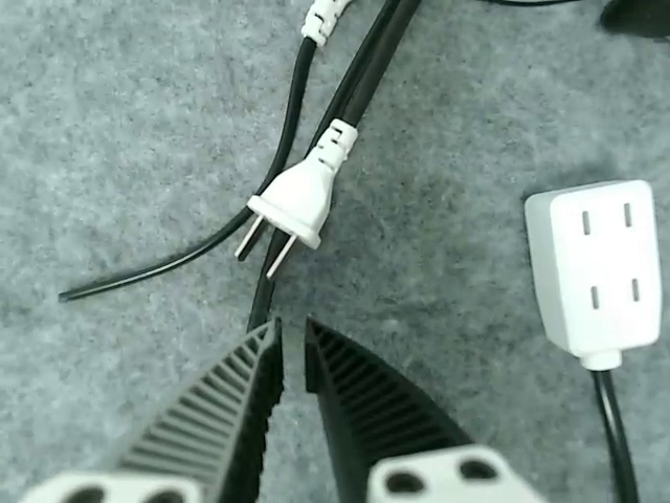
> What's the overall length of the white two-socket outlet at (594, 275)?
approximately 4 centimetres
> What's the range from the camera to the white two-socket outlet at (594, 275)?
approximately 12 centimetres
